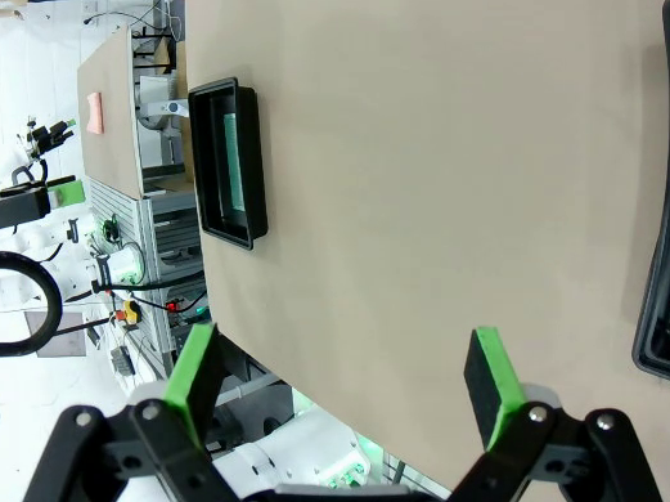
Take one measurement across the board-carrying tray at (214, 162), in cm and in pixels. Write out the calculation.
Actual size ≈ 18.7 cm
Edges: (221, 80), (234, 243)
Size in the image = √((234 - 221)² + (243 - 80)²) = 164 px
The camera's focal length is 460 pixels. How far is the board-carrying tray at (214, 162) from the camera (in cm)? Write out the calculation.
Distance from the camera = focal length × actual size / size in the image = 460 × 18.7 / 164 = 52.5 cm
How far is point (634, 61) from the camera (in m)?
0.204
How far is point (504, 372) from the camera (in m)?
0.109
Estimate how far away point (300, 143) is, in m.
0.444
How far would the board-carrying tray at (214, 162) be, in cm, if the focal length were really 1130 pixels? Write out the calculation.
Distance from the camera = focal length × actual size / size in the image = 1130 × 18.7 / 164 = 128.8 cm
